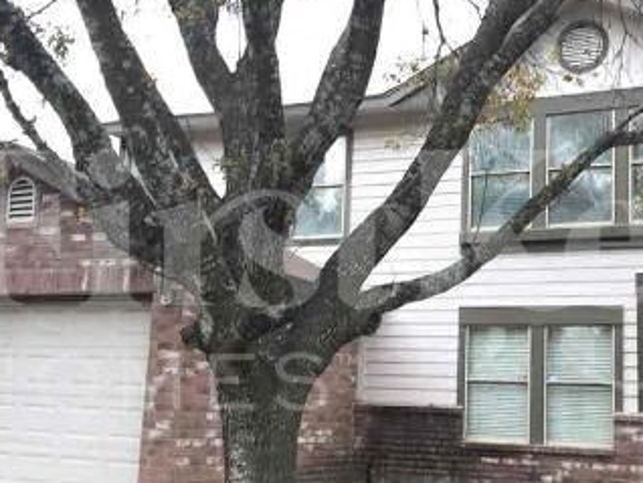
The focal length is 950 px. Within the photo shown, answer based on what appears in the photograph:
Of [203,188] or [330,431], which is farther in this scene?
[330,431]

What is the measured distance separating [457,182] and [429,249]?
99 centimetres

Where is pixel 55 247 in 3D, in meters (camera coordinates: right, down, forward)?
(-3.10, 0.08, 11.41)

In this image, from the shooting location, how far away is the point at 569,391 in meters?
11.9

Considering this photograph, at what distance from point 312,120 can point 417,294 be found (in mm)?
1024

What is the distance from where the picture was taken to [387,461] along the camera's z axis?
12.9 meters

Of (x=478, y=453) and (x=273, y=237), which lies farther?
(x=478, y=453)

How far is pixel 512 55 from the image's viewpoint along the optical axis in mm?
4907

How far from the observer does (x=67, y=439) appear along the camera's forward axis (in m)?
11.0

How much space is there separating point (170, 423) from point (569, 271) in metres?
5.32

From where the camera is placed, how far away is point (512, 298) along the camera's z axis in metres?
12.3

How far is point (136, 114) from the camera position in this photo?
4.73m

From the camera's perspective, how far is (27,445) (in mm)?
11303

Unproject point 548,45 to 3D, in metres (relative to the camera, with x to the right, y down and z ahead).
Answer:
(2.99, -2.58, 12.43)

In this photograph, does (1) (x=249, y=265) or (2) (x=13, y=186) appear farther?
(2) (x=13, y=186)

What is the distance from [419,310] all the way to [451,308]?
1.59ft

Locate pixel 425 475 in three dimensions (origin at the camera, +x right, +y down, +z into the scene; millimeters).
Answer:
(1404, 3166, 12651)

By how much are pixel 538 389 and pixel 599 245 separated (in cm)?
201

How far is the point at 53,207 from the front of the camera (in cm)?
1152

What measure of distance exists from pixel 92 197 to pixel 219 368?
1.04 meters

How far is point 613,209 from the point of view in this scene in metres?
11.9
